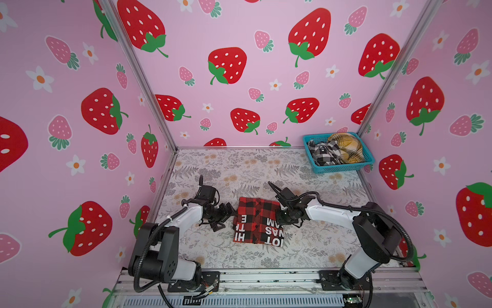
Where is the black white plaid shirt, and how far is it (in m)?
(323, 154), 1.064 m
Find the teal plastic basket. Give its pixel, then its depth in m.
(369, 160), 1.063 m
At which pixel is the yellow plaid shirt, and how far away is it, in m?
(351, 147), 1.081 m
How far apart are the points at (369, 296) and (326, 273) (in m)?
0.16
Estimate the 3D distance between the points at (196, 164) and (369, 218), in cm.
93.4
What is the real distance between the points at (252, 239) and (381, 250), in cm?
50.7
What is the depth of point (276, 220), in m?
0.80
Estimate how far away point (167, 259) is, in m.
0.43
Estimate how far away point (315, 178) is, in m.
1.08
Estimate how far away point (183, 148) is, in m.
1.25
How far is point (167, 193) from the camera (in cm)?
102.0
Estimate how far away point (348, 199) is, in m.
1.00
